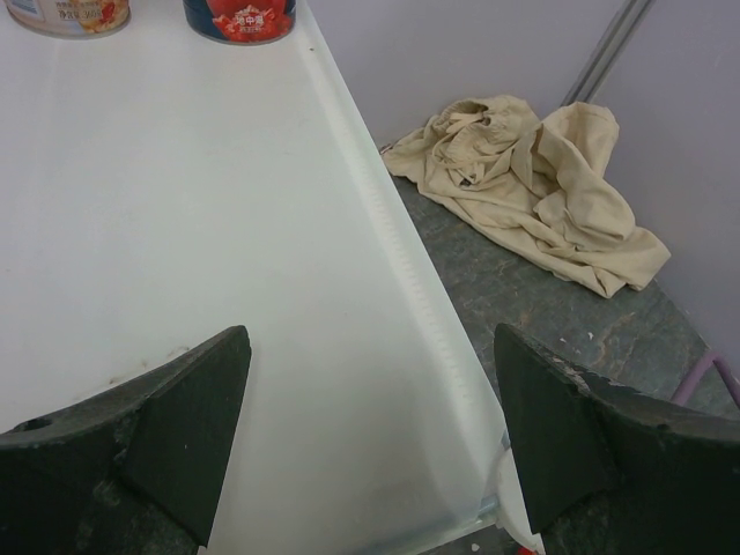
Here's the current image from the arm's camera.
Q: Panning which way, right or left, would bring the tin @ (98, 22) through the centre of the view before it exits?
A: left
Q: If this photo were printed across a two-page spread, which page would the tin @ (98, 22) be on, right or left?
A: left
